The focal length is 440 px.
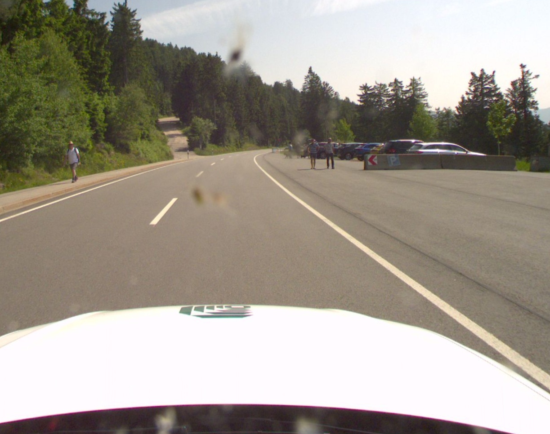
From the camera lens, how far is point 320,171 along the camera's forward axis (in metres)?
23.1

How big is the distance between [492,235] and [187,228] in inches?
196

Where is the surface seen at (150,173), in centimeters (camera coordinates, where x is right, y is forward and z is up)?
(-692, 2319, 233)

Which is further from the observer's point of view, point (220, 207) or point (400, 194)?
point (400, 194)

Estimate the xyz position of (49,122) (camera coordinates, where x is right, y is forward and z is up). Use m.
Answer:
(-11.10, 19.60, 4.47)

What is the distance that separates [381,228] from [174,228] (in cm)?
361

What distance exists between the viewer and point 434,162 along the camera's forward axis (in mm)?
24665

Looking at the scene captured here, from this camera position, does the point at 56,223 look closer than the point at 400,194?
Yes

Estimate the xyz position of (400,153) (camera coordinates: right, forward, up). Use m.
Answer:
(7.84, 29.34, 4.17)

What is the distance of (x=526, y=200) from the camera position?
1178 centimetres

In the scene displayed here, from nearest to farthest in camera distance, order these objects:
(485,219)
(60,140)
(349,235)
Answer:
(349,235) → (485,219) → (60,140)

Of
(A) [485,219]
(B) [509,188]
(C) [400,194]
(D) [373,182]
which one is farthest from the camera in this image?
(D) [373,182]

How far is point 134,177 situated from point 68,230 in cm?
1300

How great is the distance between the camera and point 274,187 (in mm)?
15313

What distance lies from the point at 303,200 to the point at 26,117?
1340 centimetres

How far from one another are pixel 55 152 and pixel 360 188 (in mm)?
15866

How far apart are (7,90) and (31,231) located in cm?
1178

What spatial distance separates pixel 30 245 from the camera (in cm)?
642

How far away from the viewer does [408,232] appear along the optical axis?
25.3 ft

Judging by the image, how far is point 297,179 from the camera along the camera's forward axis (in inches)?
717

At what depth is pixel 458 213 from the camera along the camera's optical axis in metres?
9.78

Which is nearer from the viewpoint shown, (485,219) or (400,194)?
(485,219)

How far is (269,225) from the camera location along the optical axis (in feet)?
27.1
